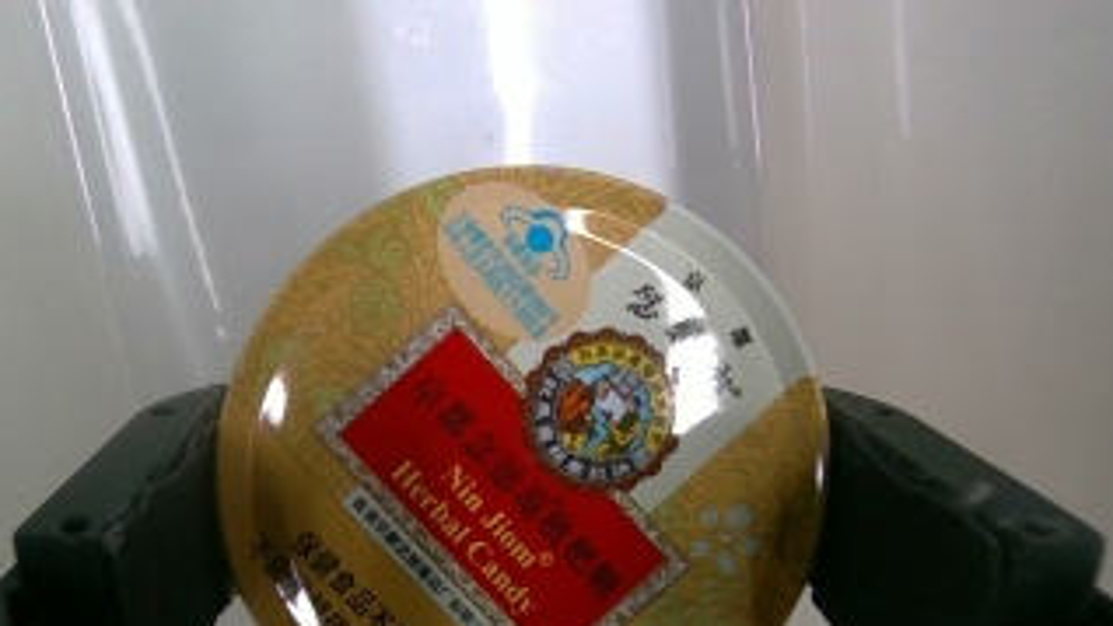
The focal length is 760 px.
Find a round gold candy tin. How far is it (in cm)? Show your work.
Position in the image: (526, 431)
Opposite edges: (222, 470), (820, 470)
Size in the image = 820 - 222 = 598 px
Real size ~ 6.5 cm
Distance from the camera = focal length * real size / size in the image = 760 * 6.5 / 598 = 8.3 cm
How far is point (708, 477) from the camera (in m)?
0.081
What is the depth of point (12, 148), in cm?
15.6
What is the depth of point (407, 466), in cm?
8.0
